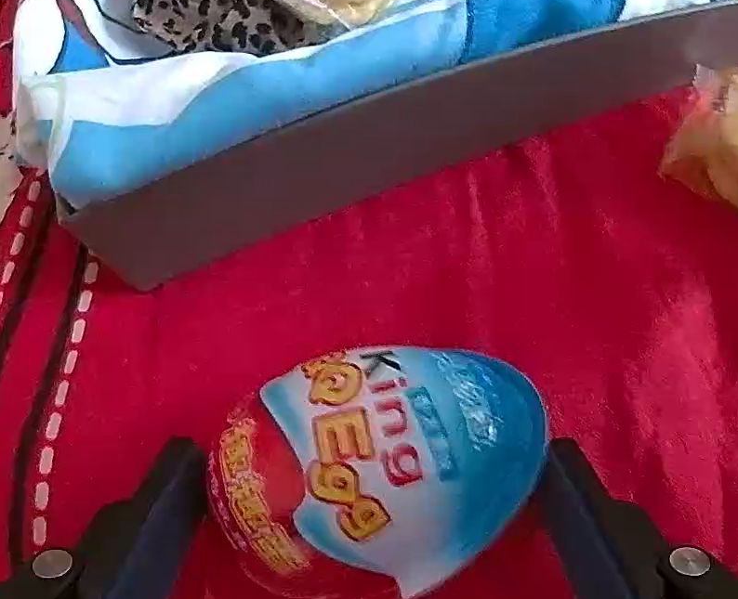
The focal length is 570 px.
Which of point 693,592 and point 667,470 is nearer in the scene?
point 693,592

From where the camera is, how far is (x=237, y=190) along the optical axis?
0.129 m

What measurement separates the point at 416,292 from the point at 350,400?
54mm

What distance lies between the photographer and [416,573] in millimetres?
88

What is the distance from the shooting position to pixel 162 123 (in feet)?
0.364

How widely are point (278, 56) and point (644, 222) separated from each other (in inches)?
4.03

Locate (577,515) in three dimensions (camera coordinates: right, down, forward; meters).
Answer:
(0.035, 0.036, 0.087)

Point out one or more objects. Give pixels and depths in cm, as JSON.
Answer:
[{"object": "red floral bedspread", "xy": [665, 357], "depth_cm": 12.7}]

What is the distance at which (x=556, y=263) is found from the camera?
14.0 centimetres

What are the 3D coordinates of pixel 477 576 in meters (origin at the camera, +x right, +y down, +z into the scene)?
(0.023, 0.059, 0.112)

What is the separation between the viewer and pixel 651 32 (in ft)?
0.439

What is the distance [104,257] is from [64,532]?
0.069 meters

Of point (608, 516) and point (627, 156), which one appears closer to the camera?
point (608, 516)

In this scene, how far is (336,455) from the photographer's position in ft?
0.289

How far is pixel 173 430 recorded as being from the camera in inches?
5.14

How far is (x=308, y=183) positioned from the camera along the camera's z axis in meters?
0.139

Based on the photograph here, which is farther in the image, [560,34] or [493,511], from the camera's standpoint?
[560,34]

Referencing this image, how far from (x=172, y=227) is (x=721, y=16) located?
170mm
